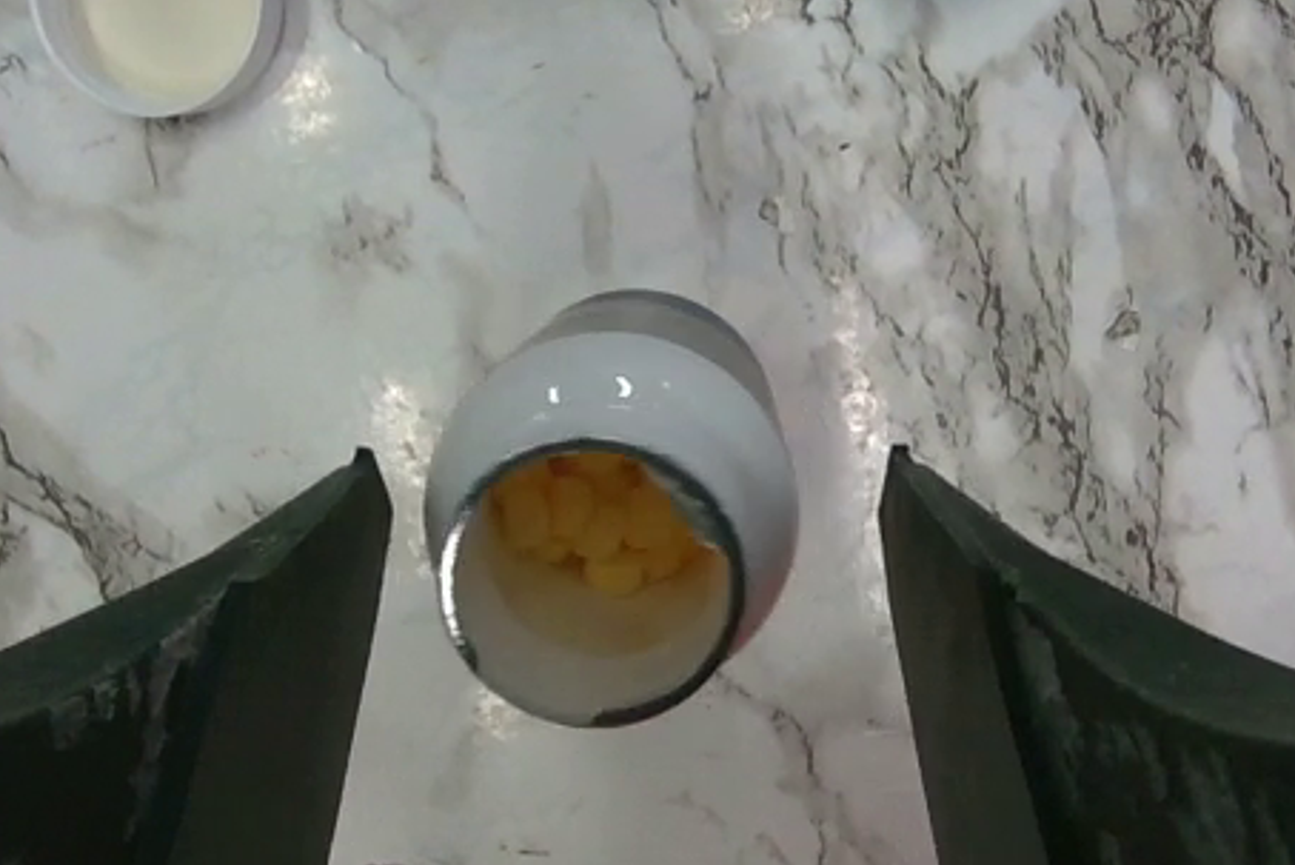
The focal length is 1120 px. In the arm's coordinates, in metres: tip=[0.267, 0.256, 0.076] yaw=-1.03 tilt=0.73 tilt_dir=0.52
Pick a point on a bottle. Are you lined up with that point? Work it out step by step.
Bottle: pixel (614, 369)
Spot straight below the gripper: (637, 402)
Offset right in the image ≈ -0.002 m
Offset up in the image ≈ 0.016 m
Image right, in the arm's axes = (cos(yaw), sin(yaw)) = (cos(-1.03), sin(-1.03)) = (0.515, -0.857)
Image up, in the arm's axes = (-sin(yaw), cos(yaw)) = (0.857, 0.515)
Move = offset right * image right + offset up * image up = -0.002 * (0.515, -0.857) + 0.016 * (0.857, 0.515) = (0.013, 0.010) m
Goal = tip + move = (0.267, 0.256) + (0.013, 0.010) = (0.280, 0.266) m
Length of the move = sqrt(0.013^2 + 0.010^2) = 0.016 m
Lined up (within 0.02 m)? 0.016 < 0.02, so yes
